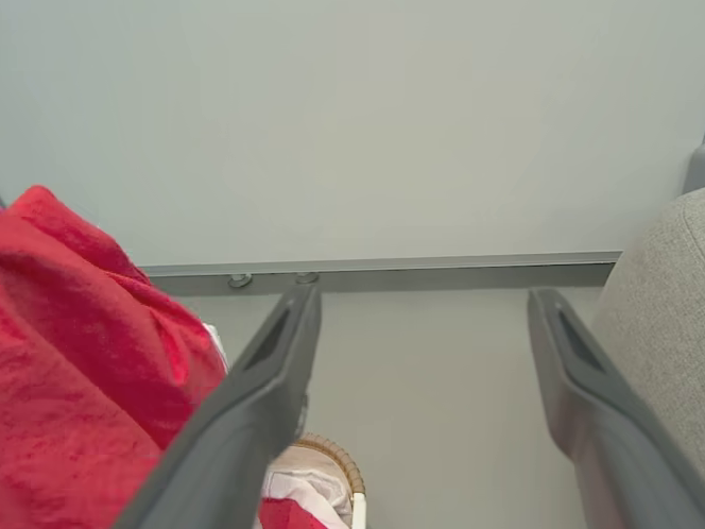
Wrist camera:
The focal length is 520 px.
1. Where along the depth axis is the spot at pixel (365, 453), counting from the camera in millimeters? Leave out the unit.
588
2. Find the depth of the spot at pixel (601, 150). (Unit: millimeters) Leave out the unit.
582
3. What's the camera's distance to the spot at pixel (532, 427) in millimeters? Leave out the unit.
570
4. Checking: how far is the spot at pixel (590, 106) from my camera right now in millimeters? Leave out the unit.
553
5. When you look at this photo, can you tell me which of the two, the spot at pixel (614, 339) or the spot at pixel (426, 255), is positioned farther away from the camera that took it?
spot at pixel (426, 255)
